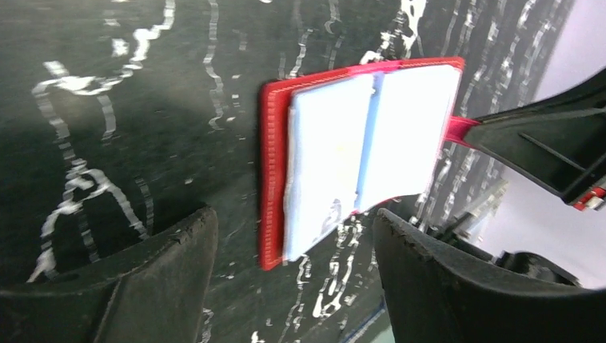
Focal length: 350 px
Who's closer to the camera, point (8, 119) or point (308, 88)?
point (8, 119)
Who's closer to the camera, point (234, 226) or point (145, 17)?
point (145, 17)
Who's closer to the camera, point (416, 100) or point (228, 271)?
point (228, 271)
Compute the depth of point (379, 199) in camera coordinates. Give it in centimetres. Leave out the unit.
25
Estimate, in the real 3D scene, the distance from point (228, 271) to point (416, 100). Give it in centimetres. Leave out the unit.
15
